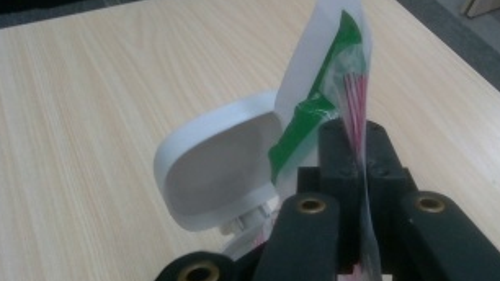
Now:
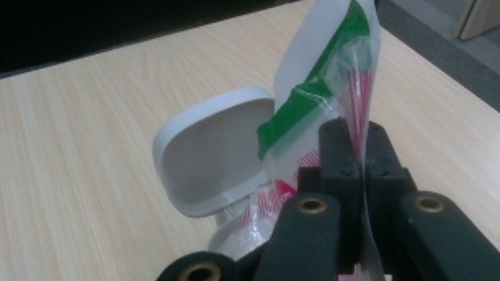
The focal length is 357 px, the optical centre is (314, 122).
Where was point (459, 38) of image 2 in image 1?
[466, 14]
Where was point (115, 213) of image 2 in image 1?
[104, 198]
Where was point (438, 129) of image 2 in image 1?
[455, 123]
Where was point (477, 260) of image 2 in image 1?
on the gripper
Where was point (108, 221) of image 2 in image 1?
[96, 207]
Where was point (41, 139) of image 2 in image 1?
[20, 108]
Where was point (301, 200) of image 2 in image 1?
on the gripper
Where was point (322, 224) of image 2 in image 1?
on the gripper
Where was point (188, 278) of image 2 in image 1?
on the gripper
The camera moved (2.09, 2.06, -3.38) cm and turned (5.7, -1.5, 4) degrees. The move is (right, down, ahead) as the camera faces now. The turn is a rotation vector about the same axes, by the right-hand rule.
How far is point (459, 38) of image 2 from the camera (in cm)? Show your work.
Match in image 1: (466, 14)
Lens distortion: small
With the camera's turn undone = (466, 14) rotated by (-5.7, 1.5, -4) degrees = (466, 40)
Disparity in x = 466 − 459 = 7 px, too small to triangulate
Depth ≈ 166.6 cm
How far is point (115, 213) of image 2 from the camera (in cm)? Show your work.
Match in image 1: (104, 198)
Lens distortion: small
With the camera's turn undone = (104, 198) rotated by (-5.7, 1.5, -4) degrees = (118, 249)
Disparity in y = 249 − 213 = 36 px
Pixels from centre = 249 − 122 = 127 px
Depth = (focal length × move down − pixels from centre × move ahead) / disparity = (357 × 2.06 − 127 × (-3.38)) / 36 = (735.42 − (-429.26)) / 36 = 1164.68 / 36 = 32.4 cm
